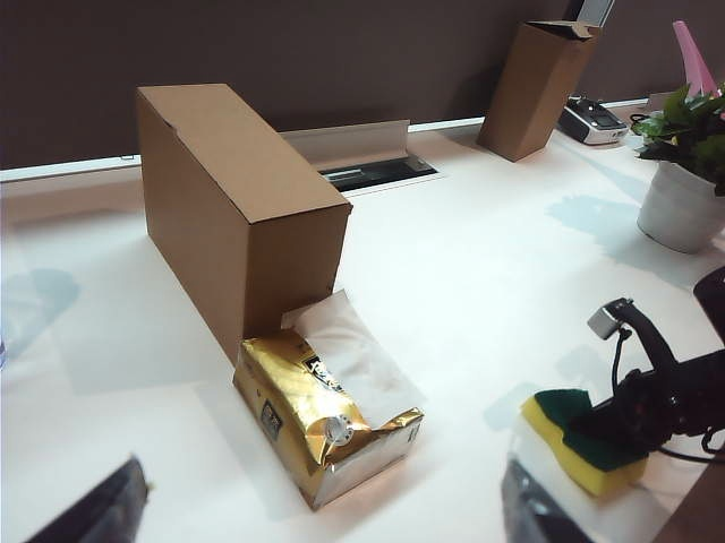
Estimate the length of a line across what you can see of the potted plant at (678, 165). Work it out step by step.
Real size ~ 26.2 cm
Opposite edges: (678, 89), (678, 250)
Size in the image = 250 - 89 = 161 px
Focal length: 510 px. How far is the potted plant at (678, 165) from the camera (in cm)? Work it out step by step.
Depth = focal length * real size / size in the image = 510 * 26.2 / 161 = 83.0 cm
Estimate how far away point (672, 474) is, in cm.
49.9
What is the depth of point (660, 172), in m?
0.86
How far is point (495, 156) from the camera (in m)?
1.03
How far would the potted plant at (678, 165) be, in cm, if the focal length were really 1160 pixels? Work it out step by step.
Depth = focal length * real size / size in the image = 1160 * 26.2 / 161 = 188.8 cm
